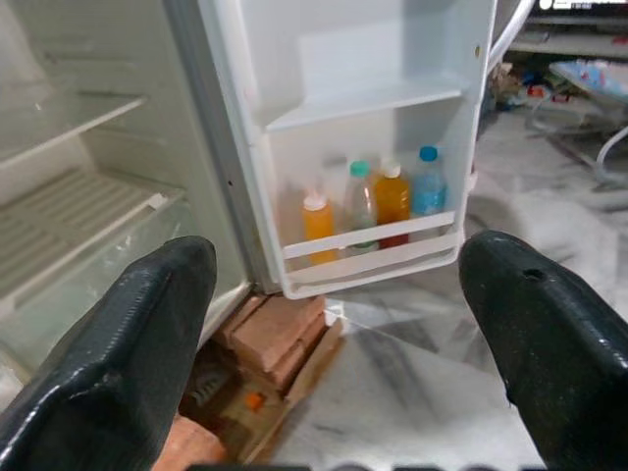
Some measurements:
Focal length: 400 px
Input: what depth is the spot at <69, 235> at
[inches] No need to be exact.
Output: around 25 inches
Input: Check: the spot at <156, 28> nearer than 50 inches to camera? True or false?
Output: true
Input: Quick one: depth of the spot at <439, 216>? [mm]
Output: around 724 millimeters
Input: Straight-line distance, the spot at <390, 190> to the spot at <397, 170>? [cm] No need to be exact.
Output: around 4 centimeters
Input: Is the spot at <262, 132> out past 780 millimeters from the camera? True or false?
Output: false
